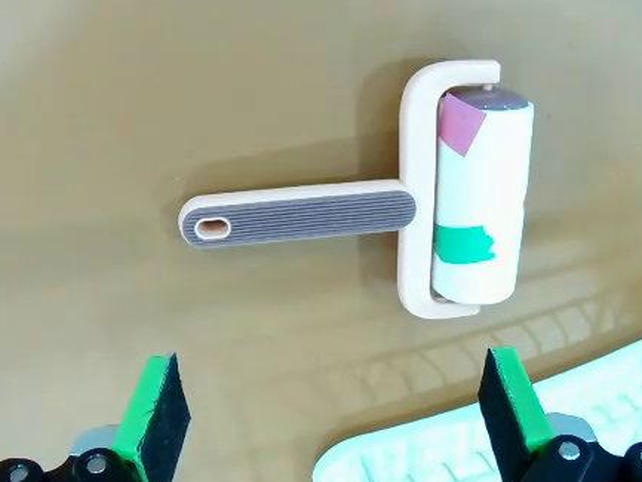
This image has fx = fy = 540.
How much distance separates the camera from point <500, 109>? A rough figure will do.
About 0.23 meters.
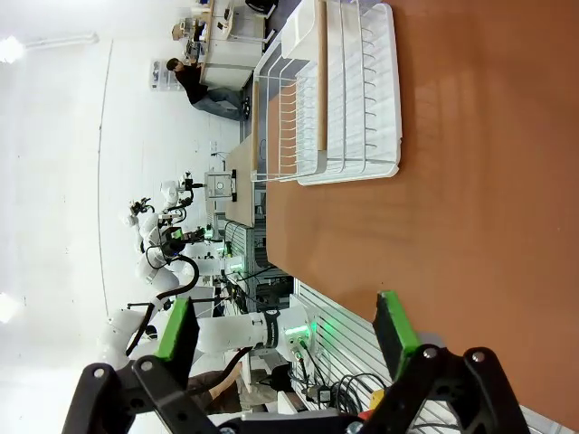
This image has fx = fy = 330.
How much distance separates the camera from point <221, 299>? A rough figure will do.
About 2.62 meters.
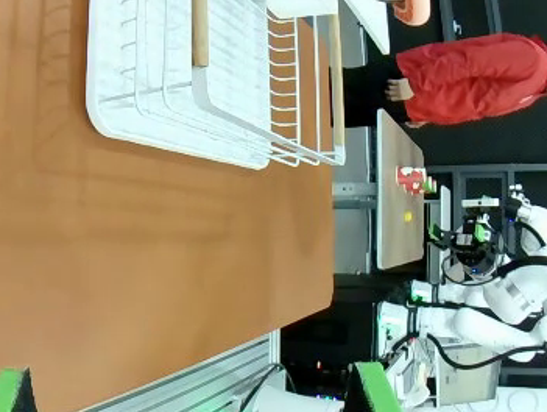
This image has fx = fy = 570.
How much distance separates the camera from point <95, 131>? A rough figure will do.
About 0.52 meters.
